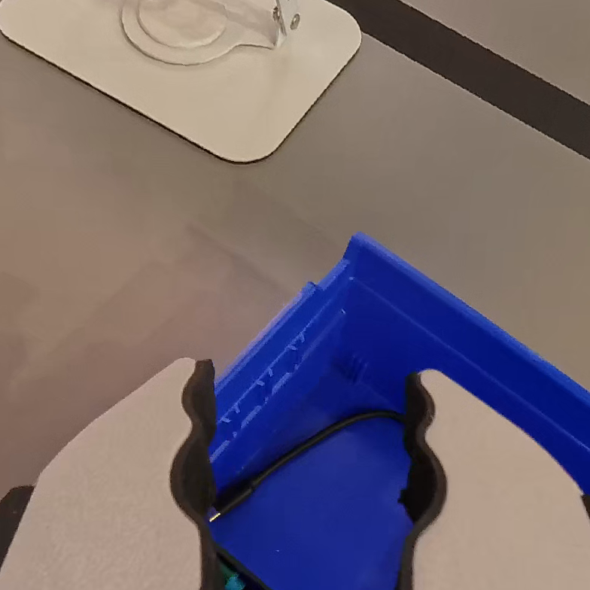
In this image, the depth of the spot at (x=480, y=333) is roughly 10.6 in.
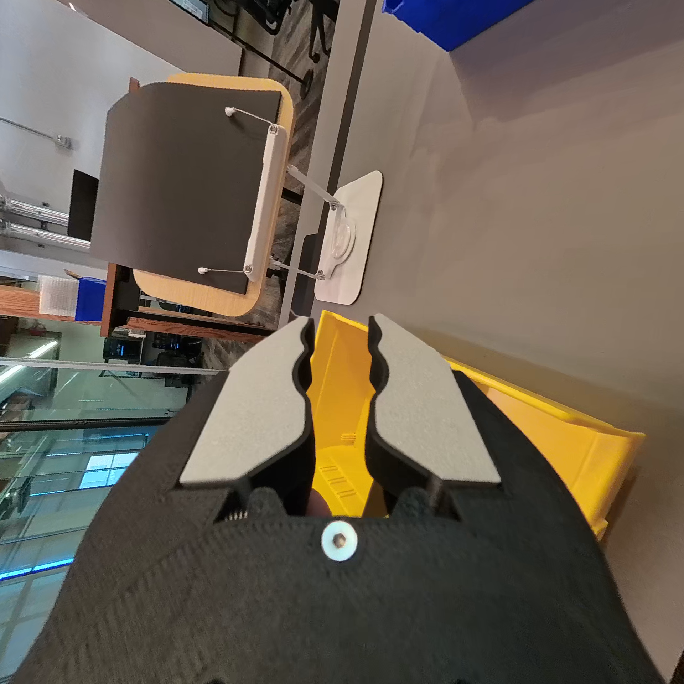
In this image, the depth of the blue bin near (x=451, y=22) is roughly 12.8 in.
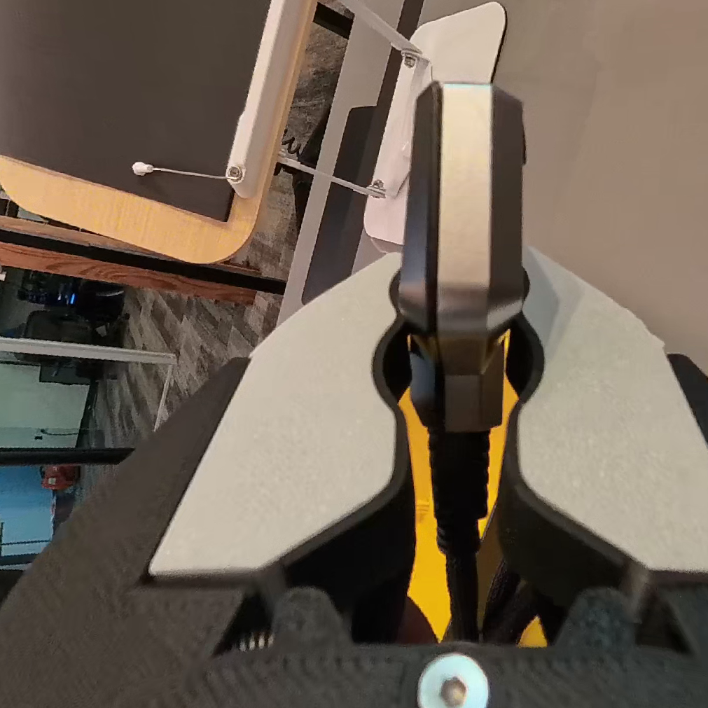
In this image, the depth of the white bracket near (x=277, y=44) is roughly 15.8 in.
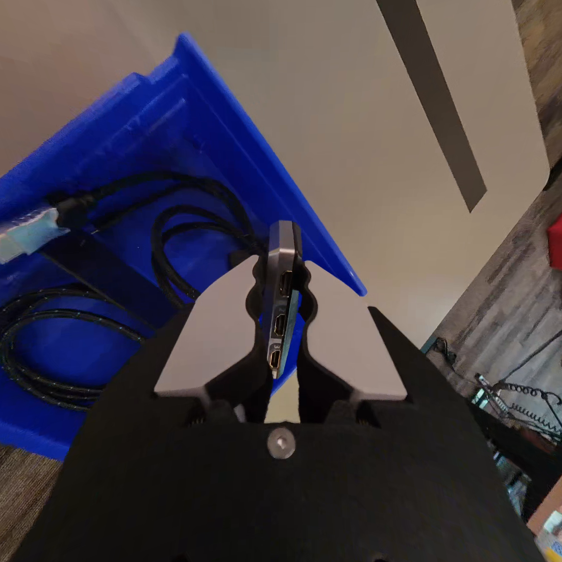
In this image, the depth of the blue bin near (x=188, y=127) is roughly 7.9 in.
